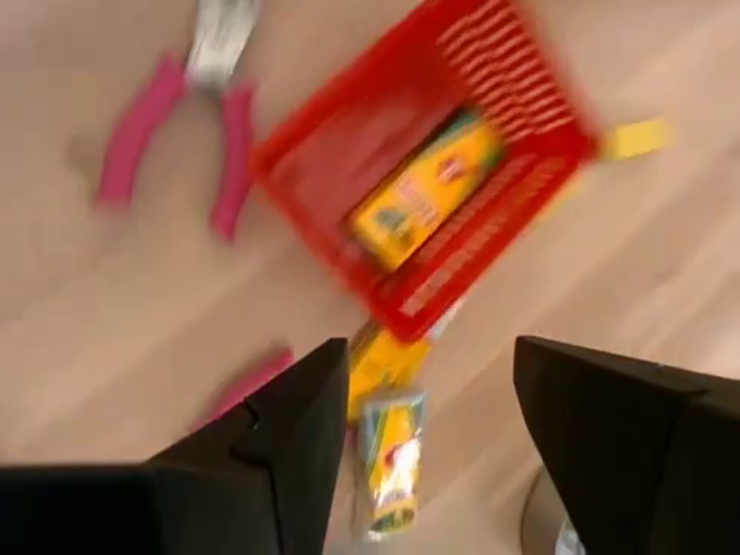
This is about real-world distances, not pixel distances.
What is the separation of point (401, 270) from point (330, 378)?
188 millimetres

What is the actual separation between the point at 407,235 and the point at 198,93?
0.12m

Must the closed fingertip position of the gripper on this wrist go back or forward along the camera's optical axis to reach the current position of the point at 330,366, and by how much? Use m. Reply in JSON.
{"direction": "back", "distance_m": 0.019}

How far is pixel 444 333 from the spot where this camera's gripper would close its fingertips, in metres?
0.20

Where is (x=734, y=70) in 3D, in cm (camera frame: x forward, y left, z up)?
(36.1, -27.4, 15.6)

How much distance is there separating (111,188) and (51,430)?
0.11 meters

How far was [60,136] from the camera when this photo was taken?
21.8 cm

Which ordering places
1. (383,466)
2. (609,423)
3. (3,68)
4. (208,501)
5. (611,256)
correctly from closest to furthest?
(208,501)
(609,423)
(3,68)
(383,466)
(611,256)

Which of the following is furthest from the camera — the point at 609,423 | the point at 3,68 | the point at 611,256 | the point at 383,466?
the point at 611,256

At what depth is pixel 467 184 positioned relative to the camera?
278mm

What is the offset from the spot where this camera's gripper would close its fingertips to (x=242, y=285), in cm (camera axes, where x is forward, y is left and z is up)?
(14.7, 7.9, 1.3)

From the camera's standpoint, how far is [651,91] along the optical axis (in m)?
0.34

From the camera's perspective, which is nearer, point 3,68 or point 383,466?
point 3,68

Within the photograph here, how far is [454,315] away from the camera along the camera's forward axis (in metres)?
0.30

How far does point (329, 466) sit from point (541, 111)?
23.6 centimetres

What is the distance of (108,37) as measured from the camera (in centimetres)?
21.9

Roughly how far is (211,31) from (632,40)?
26.8 centimetres

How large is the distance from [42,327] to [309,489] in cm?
20.3

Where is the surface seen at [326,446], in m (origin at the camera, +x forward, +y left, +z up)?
(0.084, 0.007, -0.028)

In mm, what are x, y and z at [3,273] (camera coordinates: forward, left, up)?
(218, 156, 2)

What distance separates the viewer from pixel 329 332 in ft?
0.90

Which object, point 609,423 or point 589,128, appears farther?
point 589,128

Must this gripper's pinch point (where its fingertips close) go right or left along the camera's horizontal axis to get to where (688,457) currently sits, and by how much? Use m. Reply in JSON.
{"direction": "right", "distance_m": 0.021}

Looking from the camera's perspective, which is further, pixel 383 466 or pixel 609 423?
pixel 383 466

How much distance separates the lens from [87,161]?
0.22m

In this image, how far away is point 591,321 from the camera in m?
0.34

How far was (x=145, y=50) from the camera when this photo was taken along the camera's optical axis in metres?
0.23
